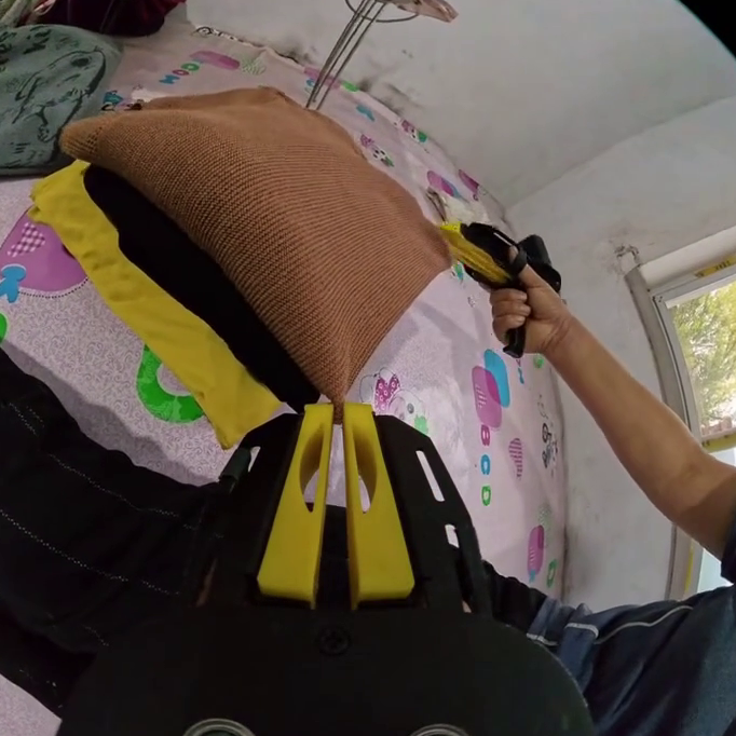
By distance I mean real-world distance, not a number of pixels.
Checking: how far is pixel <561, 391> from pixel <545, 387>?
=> 17.7 cm
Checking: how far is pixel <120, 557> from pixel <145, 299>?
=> 27.8 cm
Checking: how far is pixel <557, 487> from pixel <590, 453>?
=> 24.3 cm
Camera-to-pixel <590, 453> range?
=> 114.7 cm
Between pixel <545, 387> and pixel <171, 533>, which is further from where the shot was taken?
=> Pixel <545, 387>
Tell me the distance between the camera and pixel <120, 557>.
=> 10.0 cm
